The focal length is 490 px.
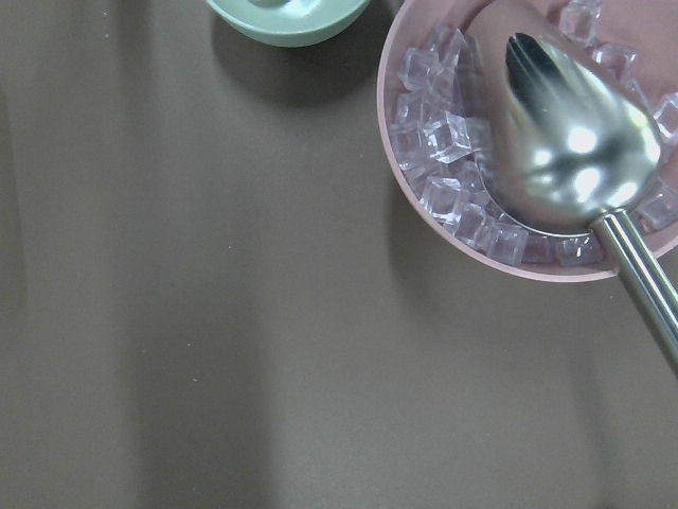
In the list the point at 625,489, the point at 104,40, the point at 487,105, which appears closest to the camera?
the point at 487,105

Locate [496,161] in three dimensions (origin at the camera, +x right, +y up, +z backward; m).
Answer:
(0.090, 0.053, -0.283)

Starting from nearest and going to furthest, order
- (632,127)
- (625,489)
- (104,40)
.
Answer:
(632,127), (625,489), (104,40)

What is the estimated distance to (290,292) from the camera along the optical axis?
352mm

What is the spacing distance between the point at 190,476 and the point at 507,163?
295 mm

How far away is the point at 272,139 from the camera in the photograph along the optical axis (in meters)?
0.361

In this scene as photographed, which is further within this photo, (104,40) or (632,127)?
(104,40)

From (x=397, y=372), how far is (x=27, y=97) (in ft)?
1.116

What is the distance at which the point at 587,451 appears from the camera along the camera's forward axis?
343mm

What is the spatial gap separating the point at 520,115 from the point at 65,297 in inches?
12.88

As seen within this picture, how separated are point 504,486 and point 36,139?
1.375ft

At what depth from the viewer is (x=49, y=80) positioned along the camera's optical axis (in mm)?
364

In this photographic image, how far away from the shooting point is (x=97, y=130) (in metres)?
0.361

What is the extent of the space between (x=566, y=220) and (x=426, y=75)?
0.411 feet

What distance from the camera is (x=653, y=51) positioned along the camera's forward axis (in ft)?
1.010

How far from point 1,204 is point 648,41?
0.456 metres

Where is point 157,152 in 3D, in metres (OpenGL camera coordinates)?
(-0.134, 0.074, -0.360)

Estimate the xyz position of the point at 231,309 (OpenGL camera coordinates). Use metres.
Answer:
(-0.078, -0.040, -0.351)

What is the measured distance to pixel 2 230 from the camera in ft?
1.166

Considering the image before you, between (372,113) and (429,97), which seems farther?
(372,113)

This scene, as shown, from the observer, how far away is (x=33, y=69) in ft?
1.197

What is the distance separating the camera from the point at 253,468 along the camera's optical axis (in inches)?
13.48

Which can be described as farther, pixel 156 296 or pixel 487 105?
pixel 156 296
